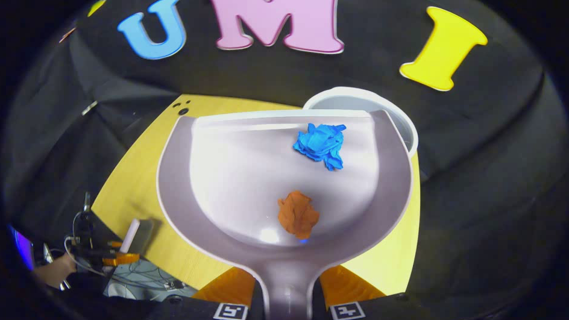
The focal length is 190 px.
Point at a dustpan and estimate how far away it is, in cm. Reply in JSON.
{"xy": [286, 191], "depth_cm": 15.5}
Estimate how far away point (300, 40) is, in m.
0.365
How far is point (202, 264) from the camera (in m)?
0.403
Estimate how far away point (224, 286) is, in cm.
8.8
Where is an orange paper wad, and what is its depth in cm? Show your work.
Pixel: (297, 214)
Edge pixels: (277, 202), (315, 224)
Span in the image = sqrt((315 - 277)^2 + (224 - 202)^2) = 44 px
Actual span: about 3.6 cm
Distance = focal length * actual span / span in the image = 190 * 3.6 / 44 = 15.5 cm
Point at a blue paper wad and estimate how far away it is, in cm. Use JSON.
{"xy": [322, 144], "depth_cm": 16.0}
